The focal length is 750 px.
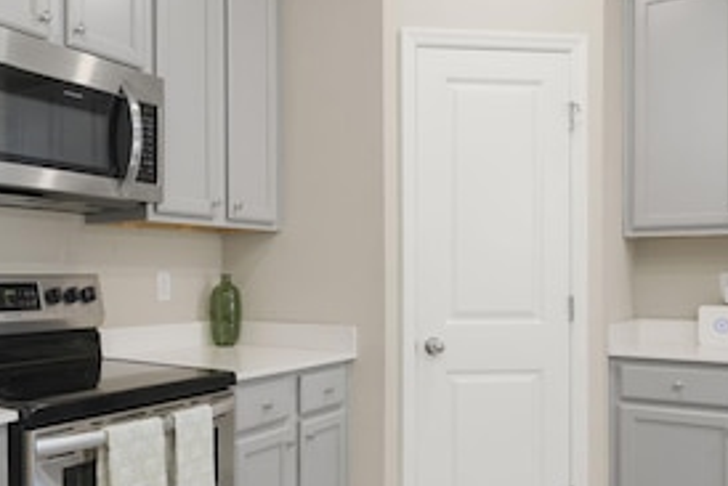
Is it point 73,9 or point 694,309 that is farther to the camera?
point 694,309

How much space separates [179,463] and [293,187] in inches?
58.8

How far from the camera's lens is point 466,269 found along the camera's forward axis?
303 centimetres

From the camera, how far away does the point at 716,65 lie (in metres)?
3.46

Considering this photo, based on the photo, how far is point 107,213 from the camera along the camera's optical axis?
2473 mm

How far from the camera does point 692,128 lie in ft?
11.4

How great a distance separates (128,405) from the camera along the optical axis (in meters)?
1.80

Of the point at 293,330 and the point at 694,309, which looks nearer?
the point at 293,330

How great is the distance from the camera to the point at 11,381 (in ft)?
6.28

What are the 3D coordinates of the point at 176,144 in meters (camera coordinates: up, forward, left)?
(0.34, 2.57, 0.67)

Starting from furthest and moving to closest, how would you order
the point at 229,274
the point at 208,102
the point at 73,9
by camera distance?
the point at 229,274 > the point at 208,102 > the point at 73,9

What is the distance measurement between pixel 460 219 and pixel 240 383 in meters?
1.16

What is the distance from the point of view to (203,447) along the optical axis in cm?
199

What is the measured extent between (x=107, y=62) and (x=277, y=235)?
1198 mm

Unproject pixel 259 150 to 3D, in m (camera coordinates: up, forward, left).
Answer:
(0.37, 3.03, 0.45)

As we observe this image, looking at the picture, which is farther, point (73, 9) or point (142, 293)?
point (142, 293)

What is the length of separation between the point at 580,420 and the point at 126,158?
6.70ft

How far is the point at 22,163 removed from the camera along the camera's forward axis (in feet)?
6.18

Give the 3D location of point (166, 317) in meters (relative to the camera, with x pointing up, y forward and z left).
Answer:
(-0.31, 2.96, 0.82)

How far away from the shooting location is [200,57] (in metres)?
2.70

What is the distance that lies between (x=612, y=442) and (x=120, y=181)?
7.46 feet

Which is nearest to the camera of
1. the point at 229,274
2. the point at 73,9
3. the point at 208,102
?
the point at 73,9

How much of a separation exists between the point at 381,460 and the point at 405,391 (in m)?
0.28
